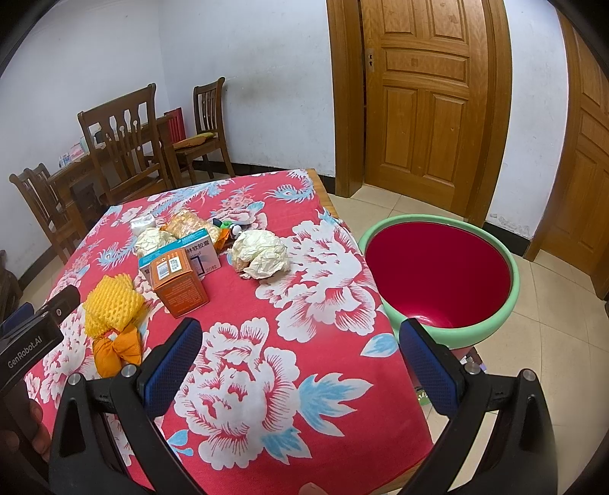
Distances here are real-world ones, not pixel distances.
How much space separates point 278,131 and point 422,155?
99.7 cm

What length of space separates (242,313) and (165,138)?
137.7 centimetres

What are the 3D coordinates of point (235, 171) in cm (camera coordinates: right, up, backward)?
(-61.0, 73.9, -198.0)

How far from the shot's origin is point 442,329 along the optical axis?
20.4 centimetres

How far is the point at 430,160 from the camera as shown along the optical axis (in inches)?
48.95

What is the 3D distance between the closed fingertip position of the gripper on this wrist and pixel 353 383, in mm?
81

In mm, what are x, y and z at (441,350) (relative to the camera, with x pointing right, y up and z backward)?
(54, -38, -74)

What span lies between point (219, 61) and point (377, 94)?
1.269m

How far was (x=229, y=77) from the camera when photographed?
1391 mm

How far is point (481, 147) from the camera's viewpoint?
37.33 inches

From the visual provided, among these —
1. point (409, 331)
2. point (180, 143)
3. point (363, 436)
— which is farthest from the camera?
point (180, 143)

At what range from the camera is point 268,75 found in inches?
48.85

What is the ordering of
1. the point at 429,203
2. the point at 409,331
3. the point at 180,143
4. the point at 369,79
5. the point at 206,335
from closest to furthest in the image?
1. the point at 409,331
2. the point at 206,335
3. the point at 369,79
4. the point at 429,203
5. the point at 180,143

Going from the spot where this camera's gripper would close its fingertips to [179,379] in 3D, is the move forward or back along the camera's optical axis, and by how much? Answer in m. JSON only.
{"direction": "back", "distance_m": 0.053}

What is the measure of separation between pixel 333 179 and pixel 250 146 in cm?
76.2

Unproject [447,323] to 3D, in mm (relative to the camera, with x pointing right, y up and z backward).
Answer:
(315, -153, -420)

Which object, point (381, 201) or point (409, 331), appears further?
point (381, 201)

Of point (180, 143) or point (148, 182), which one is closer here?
point (148, 182)

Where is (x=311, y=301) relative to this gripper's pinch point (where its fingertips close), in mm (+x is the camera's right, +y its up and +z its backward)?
(8, -11, -95)

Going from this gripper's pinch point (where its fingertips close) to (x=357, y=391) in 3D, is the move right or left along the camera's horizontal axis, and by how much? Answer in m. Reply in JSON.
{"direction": "right", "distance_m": 0.041}

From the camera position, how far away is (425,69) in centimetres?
90.0

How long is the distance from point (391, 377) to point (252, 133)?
1843 millimetres

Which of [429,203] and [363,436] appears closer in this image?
[363,436]

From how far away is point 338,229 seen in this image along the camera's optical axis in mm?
308

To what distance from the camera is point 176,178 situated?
1.294 meters

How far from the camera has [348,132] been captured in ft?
4.128

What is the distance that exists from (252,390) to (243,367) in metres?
0.022
